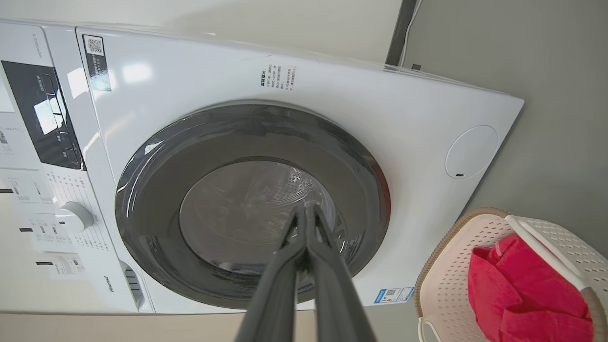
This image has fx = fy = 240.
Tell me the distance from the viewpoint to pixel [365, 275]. 616 millimeters
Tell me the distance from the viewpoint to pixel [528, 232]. 290 millimeters
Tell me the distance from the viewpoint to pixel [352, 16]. 896 millimeters
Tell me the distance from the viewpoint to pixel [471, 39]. 630 millimeters
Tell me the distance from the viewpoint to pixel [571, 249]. 263 millimeters
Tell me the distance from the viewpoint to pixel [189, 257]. 476 millimeters
